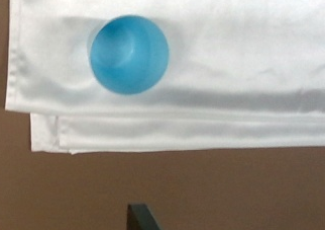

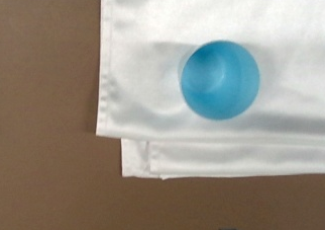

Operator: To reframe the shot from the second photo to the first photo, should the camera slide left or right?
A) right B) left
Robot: A
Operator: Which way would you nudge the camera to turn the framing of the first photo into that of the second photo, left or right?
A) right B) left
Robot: B
